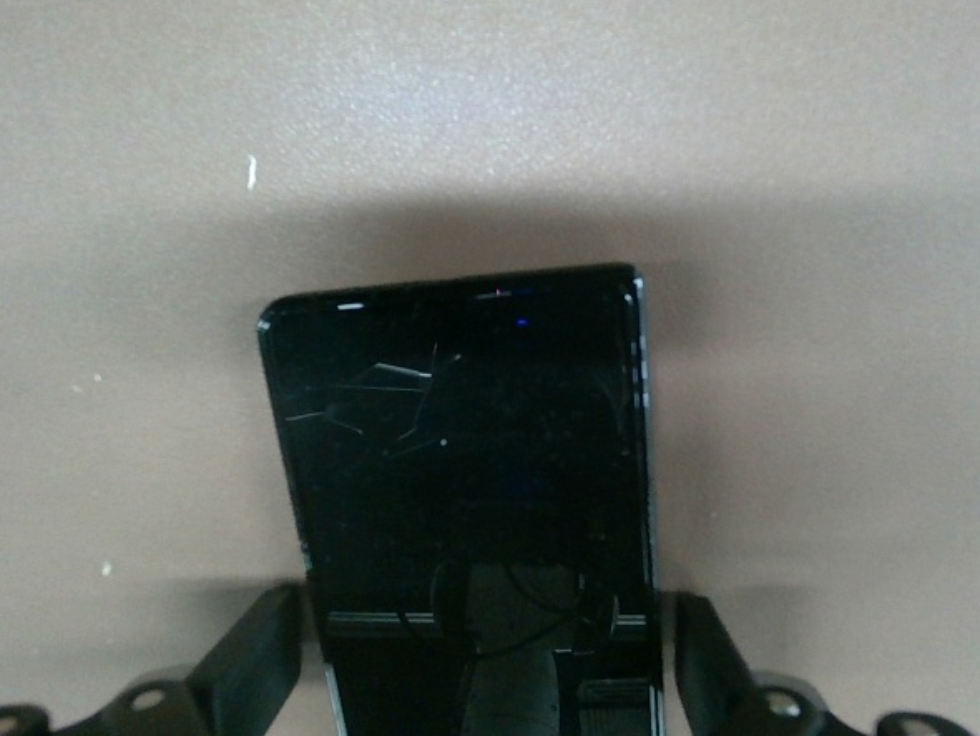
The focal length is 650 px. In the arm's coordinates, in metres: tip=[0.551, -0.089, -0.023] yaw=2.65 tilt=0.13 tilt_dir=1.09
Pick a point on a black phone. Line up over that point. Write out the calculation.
Black phone: pixel (464, 457)
Spot straight below the gripper: (493, 610)
Offset right in the image ≈ -0.003 m
Offset up in the image ≈ 0.054 m
Image right, in the arm's axes = (cos(yaw), sin(yaw)) = (cos(2.65), sin(2.65)) = (-0.882, 0.472)
Image up, in the arm's axes = (-sin(yaw), cos(yaw)) = (-0.472, -0.882)
Move = offset right × image right + offset up × image up = -0.003 × (-0.882, 0.472) + 0.054 × (-0.472, -0.882) = (-0.023, -0.049) m
Goal = tip + move = (0.551, -0.089) + (-0.023, -0.049) = (0.528, -0.138) m
Length of the move = √((-0.023)² + (-0.049)²) = 0.054 m
Lined up to begin with (within 0.02 m)? 0.054 ≥ 0.02, so no
